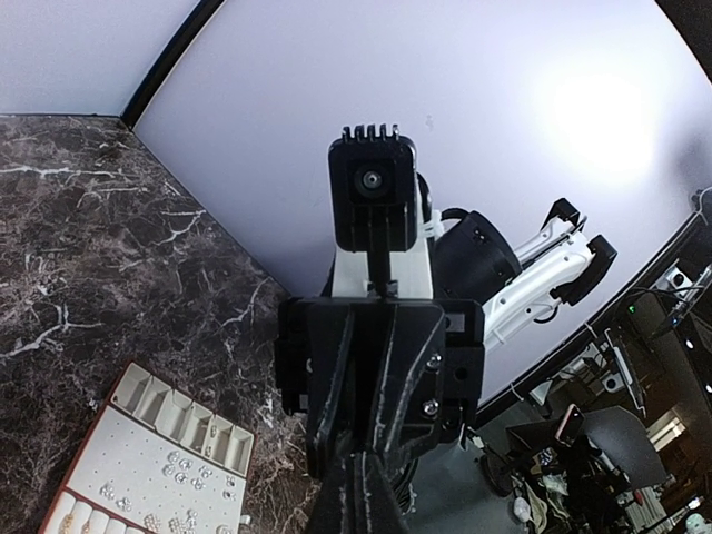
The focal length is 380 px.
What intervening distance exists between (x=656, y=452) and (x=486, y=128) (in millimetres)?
3950

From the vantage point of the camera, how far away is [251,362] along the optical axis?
48.8 cm

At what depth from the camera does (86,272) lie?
0.371 m

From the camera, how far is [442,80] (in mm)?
607

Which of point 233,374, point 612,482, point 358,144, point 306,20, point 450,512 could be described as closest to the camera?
point 358,144

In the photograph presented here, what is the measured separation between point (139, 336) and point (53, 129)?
0.400 metres

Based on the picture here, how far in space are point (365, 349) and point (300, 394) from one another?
61 mm

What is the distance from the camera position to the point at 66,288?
33.5 cm

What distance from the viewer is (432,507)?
0.507m

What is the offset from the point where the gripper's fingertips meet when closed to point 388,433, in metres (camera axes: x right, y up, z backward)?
(0.010, 0.006, -0.011)

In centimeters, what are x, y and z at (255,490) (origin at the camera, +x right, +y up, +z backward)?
(-9.4, -22.9, -34.3)

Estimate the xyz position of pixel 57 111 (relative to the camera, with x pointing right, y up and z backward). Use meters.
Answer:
(-0.533, 0.289, -0.522)

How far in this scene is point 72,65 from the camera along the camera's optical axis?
0.476m

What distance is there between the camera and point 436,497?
53.6 centimetres

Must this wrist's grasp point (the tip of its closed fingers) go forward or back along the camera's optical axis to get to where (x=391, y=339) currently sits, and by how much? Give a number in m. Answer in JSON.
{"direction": "forward", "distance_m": 0.045}

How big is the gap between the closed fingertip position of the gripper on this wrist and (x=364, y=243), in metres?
0.097

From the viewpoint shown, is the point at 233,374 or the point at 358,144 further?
the point at 233,374

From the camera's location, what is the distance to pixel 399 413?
11.1 centimetres

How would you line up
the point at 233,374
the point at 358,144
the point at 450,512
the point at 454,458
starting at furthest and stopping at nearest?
the point at 454,458 > the point at 450,512 > the point at 233,374 > the point at 358,144

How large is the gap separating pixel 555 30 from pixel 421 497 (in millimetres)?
834

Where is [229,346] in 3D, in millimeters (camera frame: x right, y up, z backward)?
(-153, -102, -478)

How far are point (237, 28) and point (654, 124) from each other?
0.848 m

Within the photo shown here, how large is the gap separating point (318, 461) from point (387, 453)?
20 mm

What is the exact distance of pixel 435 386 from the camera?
15.6cm

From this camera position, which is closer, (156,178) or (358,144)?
(358,144)

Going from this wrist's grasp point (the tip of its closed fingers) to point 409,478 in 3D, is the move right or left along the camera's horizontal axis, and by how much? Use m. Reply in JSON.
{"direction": "right", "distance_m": 0.093}

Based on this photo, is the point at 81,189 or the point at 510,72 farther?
the point at 510,72
